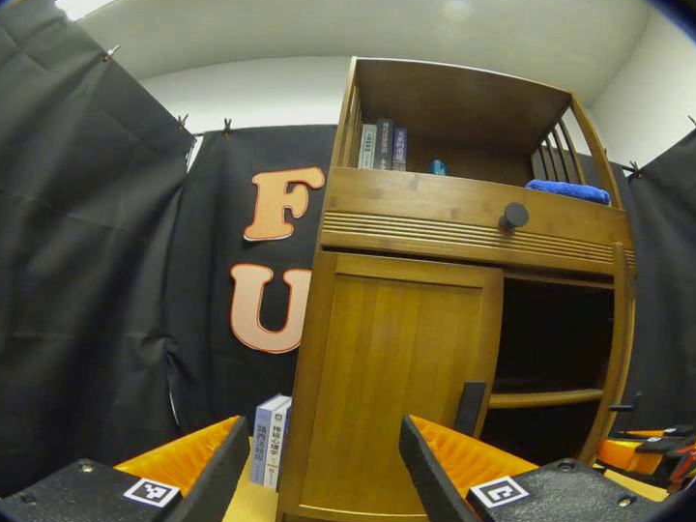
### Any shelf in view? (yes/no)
yes

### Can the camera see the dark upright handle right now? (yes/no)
yes

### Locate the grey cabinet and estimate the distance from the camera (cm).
I can't find the grey cabinet in this picture.

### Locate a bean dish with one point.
I can't tell, because I don't see any bean dish.

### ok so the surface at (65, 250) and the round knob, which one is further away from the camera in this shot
I think the surface at (65, 250).

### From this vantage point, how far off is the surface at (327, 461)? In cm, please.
Around 35.1 cm.

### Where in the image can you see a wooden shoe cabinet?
(466, 206)

